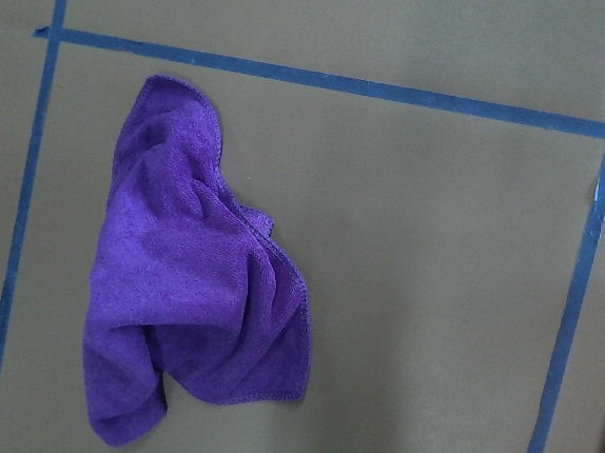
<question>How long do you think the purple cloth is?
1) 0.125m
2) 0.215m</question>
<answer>2)</answer>
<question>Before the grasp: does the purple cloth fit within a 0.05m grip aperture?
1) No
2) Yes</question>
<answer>1)</answer>
